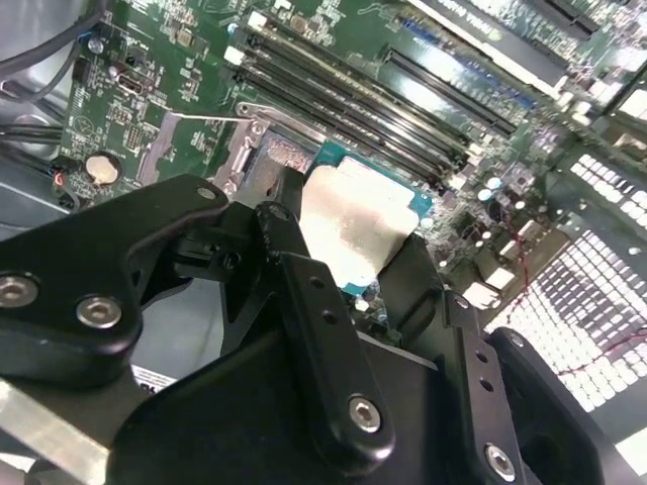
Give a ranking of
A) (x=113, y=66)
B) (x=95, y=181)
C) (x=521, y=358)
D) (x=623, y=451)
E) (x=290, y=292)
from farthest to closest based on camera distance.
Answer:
(x=95, y=181), (x=113, y=66), (x=623, y=451), (x=521, y=358), (x=290, y=292)

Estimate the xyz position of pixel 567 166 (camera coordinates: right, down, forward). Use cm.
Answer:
(15.3, -4.6, 24.7)

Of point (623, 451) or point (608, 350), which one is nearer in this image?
point (623, 451)

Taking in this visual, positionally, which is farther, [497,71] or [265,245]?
[497,71]

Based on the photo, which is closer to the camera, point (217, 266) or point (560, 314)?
point (217, 266)

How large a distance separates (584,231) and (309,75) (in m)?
0.19

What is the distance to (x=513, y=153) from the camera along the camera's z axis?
0.828 feet

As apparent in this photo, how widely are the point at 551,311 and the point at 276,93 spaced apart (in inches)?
8.19

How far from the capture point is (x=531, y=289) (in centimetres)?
25.8

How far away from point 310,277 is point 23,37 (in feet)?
0.86

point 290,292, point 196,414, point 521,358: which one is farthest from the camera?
point 521,358

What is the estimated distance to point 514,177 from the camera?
0.26 metres

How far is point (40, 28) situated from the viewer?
0.761 ft

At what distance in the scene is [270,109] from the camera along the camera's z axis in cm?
24.0

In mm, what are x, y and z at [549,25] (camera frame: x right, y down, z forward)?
(122, -116, 213)

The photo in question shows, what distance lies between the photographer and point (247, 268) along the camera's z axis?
0.10m

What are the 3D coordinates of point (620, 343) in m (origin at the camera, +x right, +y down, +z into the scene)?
(0.143, 0.049, 0.190)

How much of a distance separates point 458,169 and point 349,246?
130 mm

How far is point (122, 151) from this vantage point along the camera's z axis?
258 millimetres

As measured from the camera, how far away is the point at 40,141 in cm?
26.4

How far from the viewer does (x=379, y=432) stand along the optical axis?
60mm

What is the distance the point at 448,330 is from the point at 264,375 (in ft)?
0.18

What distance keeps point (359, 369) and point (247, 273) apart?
45 mm
